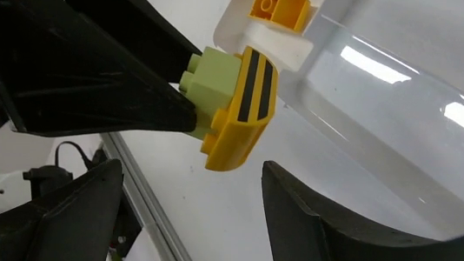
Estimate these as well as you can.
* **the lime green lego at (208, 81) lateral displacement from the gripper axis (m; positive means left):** -0.008
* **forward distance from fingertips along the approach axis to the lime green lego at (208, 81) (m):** 0.029
